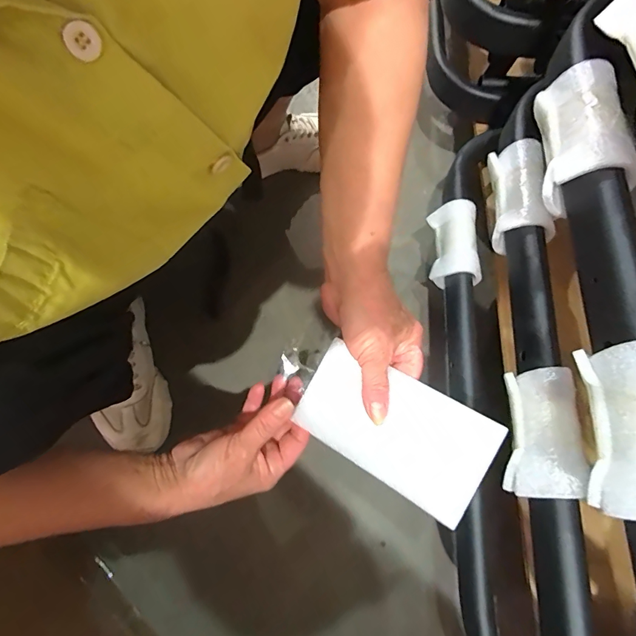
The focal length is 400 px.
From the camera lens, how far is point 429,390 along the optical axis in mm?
298

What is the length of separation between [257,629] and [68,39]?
521 millimetres

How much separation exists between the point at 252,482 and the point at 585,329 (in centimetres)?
25.5

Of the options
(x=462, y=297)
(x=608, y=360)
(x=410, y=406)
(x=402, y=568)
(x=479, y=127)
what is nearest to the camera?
(x=608, y=360)

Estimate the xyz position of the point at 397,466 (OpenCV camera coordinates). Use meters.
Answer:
(0.060, 0.111, 0.297)

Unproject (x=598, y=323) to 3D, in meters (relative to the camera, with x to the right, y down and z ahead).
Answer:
(0.158, 0.003, 0.222)

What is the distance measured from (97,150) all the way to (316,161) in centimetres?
48.5

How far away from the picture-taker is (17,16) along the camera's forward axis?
131 mm

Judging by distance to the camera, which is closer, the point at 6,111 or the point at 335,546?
the point at 6,111

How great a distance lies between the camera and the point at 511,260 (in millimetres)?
328

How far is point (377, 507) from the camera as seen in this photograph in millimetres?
464

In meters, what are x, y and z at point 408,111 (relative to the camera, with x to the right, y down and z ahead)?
(0.059, -0.134, 0.257)

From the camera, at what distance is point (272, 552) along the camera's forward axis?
451 millimetres

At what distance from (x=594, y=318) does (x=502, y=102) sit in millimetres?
365

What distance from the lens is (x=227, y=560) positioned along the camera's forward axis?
448 mm

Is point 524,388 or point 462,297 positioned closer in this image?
point 524,388

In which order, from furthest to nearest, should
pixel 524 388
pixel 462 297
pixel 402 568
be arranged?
pixel 402 568, pixel 462 297, pixel 524 388

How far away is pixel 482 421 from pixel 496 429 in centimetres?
1.0

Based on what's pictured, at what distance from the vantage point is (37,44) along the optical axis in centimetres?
13.8

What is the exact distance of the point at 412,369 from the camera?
1.004 feet

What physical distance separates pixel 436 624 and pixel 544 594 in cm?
23.9

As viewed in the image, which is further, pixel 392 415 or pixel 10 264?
pixel 392 415

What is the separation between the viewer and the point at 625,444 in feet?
0.609
